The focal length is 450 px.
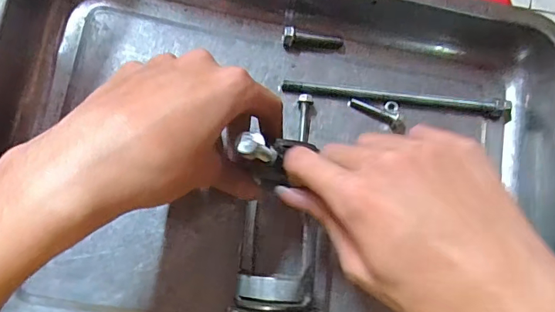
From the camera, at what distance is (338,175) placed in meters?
0.219

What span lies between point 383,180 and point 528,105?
0.633 feet

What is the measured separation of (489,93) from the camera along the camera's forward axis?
356mm

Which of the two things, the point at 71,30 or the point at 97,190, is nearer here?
the point at 97,190

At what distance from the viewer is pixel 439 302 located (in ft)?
0.634

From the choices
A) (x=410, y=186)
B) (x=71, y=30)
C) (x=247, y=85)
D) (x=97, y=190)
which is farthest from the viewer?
(x=71, y=30)

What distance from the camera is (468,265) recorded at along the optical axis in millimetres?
190

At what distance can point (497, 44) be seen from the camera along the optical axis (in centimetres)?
34.5

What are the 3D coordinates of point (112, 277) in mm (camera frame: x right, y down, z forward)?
(-108, 80, 296)

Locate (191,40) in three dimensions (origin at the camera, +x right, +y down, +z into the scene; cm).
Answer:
(-6.3, -8.5, 33.1)

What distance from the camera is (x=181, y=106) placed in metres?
0.205

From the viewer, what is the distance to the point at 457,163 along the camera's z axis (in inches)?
8.31

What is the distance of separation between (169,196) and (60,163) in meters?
0.048

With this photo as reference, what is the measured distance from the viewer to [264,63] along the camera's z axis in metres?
0.335

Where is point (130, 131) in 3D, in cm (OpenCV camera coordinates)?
(-6.2, -1.1, 19.1)

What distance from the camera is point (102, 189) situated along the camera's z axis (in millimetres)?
180

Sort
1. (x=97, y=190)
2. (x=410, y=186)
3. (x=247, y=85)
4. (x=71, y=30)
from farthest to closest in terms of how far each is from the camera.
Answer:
(x=71, y=30), (x=247, y=85), (x=410, y=186), (x=97, y=190)

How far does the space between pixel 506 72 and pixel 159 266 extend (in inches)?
11.56

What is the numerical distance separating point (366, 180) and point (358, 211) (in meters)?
0.015

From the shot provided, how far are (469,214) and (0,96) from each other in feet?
0.891

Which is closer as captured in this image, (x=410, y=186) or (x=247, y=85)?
(x=410, y=186)
